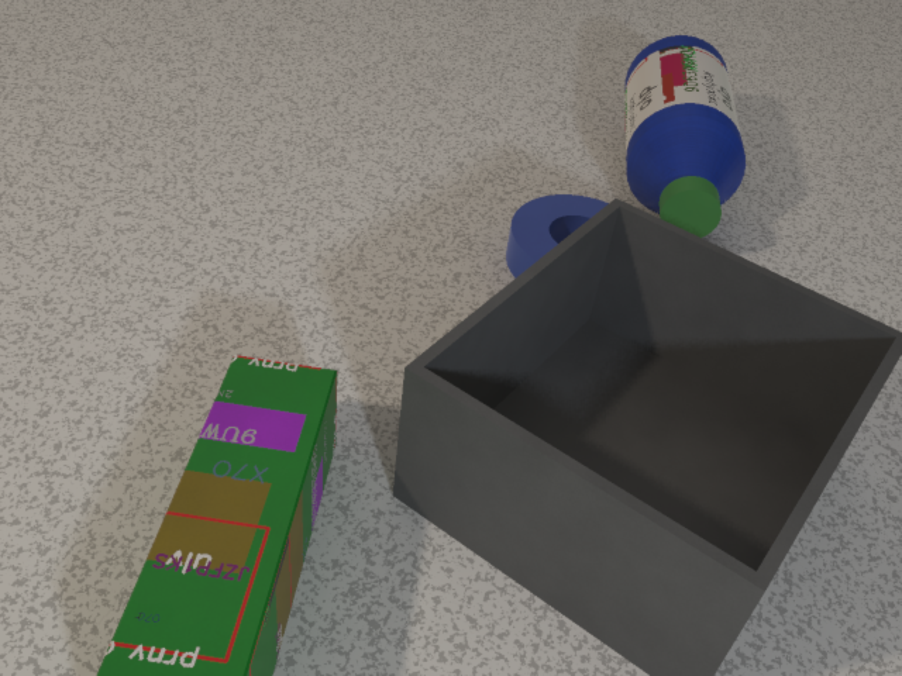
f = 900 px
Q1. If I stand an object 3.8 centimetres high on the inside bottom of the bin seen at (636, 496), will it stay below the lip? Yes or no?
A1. yes

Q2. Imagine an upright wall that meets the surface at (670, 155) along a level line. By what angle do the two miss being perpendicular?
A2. roughly 50°

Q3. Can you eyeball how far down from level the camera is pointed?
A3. roughly 42°

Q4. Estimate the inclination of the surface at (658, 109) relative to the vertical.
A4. roughly 50°

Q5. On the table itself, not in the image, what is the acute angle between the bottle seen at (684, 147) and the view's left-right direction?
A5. roughly 82°

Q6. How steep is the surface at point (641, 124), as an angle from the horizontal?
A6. roughly 61°

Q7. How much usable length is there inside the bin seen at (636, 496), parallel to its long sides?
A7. roughly 13.4 centimetres

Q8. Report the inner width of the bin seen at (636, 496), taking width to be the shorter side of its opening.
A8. roughly 11.9 centimetres

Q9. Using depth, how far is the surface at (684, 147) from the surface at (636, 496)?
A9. roughly 20.0 centimetres

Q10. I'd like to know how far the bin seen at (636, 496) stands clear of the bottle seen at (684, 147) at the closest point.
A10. roughly 6.4 centimetres

